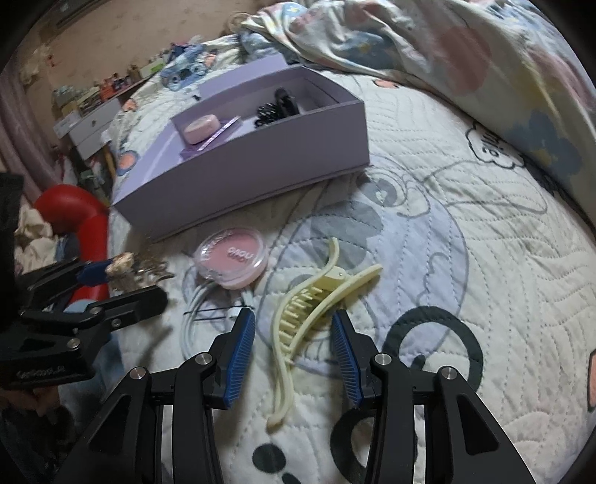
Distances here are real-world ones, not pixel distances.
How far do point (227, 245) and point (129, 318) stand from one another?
0.086 m

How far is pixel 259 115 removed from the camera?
234 millimetres

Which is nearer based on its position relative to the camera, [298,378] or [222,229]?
[298,378]

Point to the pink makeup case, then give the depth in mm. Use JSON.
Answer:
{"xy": [233, 258], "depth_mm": 152}

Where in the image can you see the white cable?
[189, 318]

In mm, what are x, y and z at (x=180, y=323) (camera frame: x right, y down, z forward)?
(-79, 48, 141)

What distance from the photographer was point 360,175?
0.590 ft

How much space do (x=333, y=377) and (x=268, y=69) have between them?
587mm

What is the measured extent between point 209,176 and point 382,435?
17.7 centimetres

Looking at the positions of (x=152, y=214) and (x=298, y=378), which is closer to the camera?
(x=298, y=378)

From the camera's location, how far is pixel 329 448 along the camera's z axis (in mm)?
84

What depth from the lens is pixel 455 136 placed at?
193mm

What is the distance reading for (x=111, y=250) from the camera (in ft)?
0.663

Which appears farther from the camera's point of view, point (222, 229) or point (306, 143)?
point (222, 229)

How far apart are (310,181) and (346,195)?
30mm

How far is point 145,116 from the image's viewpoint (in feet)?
1.438

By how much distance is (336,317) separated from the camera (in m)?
0.111

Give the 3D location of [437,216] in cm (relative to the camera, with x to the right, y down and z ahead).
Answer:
(11.1, -2.9, 15.1)

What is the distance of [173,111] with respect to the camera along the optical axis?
440 mm
